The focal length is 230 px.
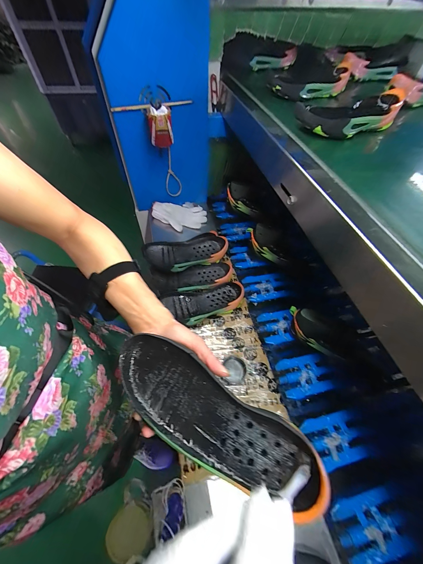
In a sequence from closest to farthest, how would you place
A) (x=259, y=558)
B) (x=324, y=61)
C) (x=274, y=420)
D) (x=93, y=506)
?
1. (x=259, y=558)
2. (x=274, y=420)
3. (x=324, y=61)
4. (x=93, y=506)

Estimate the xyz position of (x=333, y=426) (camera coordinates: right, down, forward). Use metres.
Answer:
(0.281, 0.332, 0.531)

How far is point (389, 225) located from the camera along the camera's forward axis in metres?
0.306

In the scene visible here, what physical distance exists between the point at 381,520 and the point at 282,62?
1.204 metres

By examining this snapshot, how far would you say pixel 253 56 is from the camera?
715mm

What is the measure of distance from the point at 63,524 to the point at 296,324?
1116mm

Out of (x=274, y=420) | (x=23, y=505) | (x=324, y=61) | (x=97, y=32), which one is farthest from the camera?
(x=324, y=61)

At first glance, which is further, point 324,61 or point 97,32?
point 324,61

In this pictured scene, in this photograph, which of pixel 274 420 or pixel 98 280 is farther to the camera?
pixel 98 280

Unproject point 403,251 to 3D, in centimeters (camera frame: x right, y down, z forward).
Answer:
(23.3, -3.7, 27.9)

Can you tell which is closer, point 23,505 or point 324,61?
point 23,505

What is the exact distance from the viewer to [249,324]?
628mm

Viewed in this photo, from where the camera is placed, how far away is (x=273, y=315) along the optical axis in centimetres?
67.7

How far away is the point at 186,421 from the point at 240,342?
1.119 ft

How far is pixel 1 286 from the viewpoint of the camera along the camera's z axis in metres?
0.184

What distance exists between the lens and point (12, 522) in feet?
0.939

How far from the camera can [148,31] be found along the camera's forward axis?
2.431 feet

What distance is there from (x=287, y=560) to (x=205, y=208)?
2.954 feet

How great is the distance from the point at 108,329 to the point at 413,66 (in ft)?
4.205

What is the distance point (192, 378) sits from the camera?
0.286 metres

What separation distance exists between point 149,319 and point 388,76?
1008 mm

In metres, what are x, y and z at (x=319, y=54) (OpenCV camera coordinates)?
(0.330, -0.697, 0.707)

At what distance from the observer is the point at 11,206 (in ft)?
0.849
